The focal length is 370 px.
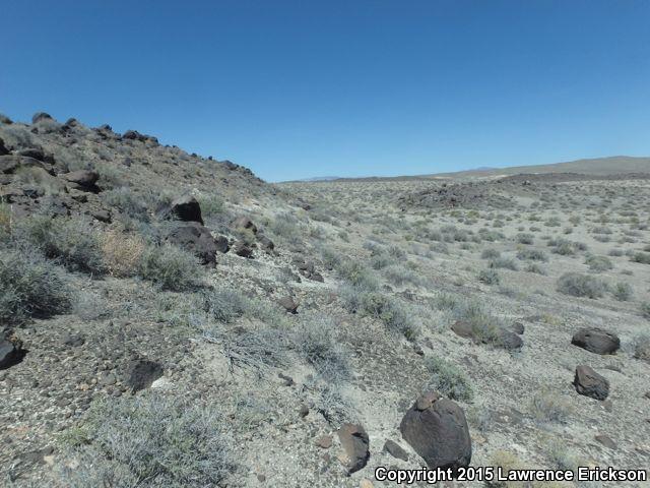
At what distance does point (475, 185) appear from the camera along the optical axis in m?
45.5

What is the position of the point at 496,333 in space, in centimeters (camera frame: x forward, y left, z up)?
(686, -317, -167)

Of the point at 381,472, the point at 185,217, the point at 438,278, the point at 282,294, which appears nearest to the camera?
the point at 381,472

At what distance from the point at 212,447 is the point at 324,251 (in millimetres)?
8323

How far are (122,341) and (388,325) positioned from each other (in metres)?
4.20

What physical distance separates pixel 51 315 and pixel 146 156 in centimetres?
1769

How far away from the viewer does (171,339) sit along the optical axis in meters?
4.47

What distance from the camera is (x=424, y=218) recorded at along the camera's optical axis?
30828 millimetres

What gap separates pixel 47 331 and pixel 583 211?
37962 mm

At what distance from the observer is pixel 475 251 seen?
18.6 meters

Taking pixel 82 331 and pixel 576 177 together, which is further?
pixel 576 177

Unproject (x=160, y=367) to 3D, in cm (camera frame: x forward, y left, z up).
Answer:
(393, 174, -131)

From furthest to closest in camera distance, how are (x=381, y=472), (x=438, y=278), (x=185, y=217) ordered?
(x=438, y=278) > (x=185, y=217) > (x=381, y=472)

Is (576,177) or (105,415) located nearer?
(105,415)

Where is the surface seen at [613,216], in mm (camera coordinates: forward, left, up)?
(28984, -22661, 2190)

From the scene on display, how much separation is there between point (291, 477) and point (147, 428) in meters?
1.32

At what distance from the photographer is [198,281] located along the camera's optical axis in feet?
20.9

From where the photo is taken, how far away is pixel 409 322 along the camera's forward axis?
6578 millimetres

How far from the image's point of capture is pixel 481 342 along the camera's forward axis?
6934mm

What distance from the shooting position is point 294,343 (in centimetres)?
515

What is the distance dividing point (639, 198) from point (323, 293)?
146ft

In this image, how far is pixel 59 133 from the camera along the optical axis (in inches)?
680
